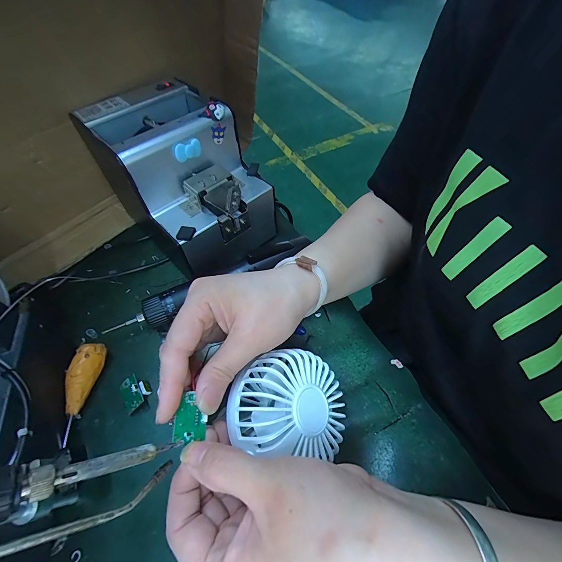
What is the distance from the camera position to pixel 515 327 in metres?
0.185

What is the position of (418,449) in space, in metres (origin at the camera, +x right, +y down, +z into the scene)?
(0.112, 0.138, 0.236)

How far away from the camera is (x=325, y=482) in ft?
0.494

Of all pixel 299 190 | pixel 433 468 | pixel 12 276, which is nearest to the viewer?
pixel 433 468

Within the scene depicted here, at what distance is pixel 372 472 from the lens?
23.3 cm

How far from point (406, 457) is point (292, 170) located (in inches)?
63.93

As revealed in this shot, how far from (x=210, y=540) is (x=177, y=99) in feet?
1.310

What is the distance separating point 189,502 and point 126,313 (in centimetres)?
22.9

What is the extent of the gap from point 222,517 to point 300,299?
14.7 centimetres

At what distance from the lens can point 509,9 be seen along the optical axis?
0.547ft

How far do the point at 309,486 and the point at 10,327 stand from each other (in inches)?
10.32

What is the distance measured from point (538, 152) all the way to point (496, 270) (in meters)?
0.071

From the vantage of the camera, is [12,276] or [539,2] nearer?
[539,2]

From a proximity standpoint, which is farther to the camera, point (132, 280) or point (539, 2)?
point (132, 280)

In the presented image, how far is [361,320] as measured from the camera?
31.5cm

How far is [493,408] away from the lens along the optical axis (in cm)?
21.1

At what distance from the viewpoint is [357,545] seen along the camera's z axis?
13.3 cm

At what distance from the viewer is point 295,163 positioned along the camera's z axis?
171.0cm

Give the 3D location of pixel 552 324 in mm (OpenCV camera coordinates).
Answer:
(160, 26, 170)

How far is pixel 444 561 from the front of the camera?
0.134 meters

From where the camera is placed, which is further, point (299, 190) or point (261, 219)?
point (299, 190)

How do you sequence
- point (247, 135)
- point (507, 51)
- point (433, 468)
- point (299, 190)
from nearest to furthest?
point (507, 51) < point (433, 468) < point (247, 135) < point (299, 190)

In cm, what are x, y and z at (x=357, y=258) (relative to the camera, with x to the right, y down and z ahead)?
(7.4, -2.2, 27.8)
